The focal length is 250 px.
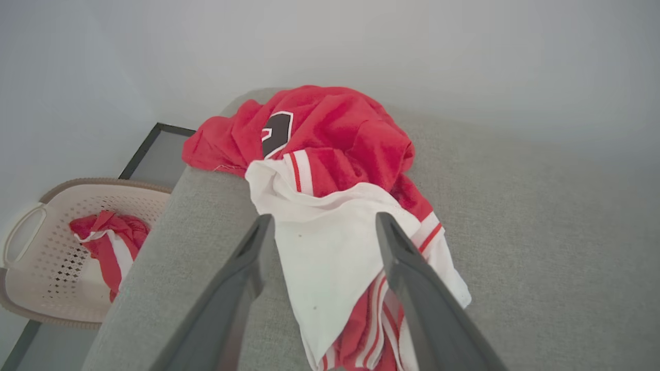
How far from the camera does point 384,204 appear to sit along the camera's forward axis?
15.9cm

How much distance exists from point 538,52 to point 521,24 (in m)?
0.057

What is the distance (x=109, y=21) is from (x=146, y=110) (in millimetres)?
214

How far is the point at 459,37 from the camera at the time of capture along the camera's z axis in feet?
1.138

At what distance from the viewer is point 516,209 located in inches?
9.96

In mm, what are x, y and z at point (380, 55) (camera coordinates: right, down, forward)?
(81, -191, 389)

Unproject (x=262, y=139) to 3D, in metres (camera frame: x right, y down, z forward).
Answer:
(-0.059, -0.035, 0.229)

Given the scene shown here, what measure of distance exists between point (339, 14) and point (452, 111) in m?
0.259

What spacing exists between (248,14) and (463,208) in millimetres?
395

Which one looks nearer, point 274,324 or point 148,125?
point 274,324

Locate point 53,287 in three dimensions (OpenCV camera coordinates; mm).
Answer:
(-488, 196, 421)

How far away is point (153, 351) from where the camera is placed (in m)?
0.189

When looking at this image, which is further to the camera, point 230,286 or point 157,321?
point 157,321

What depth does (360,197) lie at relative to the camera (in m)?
0.165

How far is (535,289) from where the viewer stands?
211mm

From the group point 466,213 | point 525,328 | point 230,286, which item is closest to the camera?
point 230,286

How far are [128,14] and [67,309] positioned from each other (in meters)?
0.498

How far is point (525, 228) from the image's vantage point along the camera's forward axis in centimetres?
24.2

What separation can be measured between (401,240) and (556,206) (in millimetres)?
278

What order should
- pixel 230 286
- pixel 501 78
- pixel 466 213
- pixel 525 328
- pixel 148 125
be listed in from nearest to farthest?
pixel 230 286 → pixel 525 328 → pixel 466 213 → pixel 501 78 → pixel 148 125

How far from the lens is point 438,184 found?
10.47 inches

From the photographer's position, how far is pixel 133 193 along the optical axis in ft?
1.586

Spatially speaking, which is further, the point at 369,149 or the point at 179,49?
the point at 179,49
